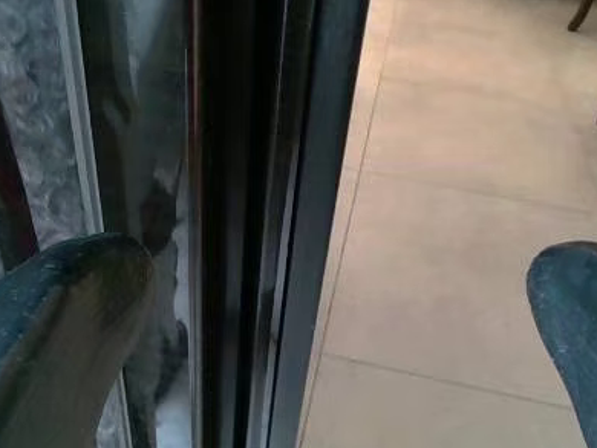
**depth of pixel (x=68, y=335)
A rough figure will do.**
7 cm.

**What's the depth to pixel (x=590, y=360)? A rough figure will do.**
9 cm.

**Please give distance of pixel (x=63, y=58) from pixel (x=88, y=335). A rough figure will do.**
8 cm.

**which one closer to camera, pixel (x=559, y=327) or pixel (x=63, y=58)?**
Pixel (x=559, y=327).

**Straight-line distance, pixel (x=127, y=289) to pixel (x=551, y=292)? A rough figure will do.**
6 cm.

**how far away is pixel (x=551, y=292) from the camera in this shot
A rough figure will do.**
10 cm.

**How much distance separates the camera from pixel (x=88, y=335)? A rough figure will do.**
8 cm.

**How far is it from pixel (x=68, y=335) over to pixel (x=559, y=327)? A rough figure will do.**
7 cm.

